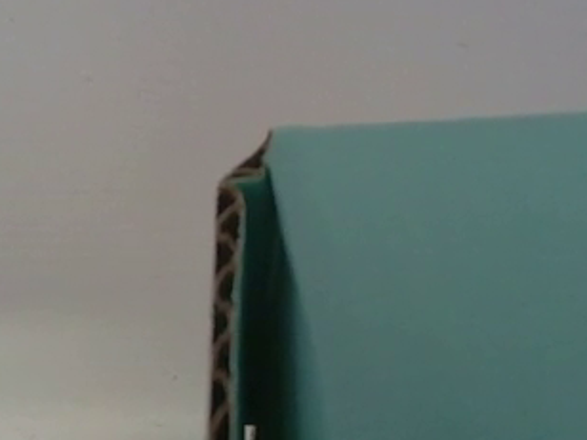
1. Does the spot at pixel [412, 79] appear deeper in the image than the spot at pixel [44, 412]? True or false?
True.
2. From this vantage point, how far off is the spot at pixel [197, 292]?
206 millimeters.
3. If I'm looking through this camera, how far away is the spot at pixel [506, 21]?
255 millimeters.
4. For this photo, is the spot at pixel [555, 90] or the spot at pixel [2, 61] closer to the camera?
The spot at pixel [2, 61].
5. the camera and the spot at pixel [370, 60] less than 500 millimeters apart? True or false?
True.
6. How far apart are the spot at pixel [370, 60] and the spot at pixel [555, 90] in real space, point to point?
64 millimeters.
